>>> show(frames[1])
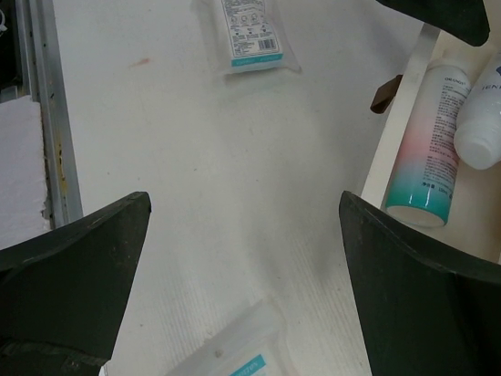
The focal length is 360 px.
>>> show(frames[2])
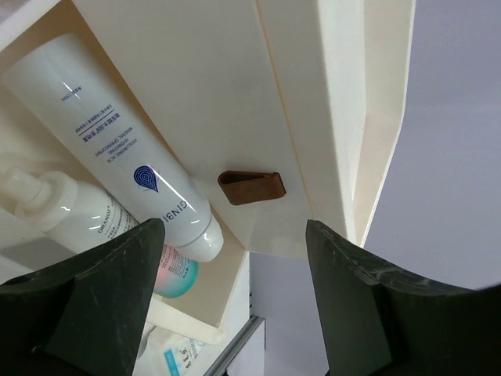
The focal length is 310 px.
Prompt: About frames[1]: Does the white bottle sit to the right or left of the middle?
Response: right

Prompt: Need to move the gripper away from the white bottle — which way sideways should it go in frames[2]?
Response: right

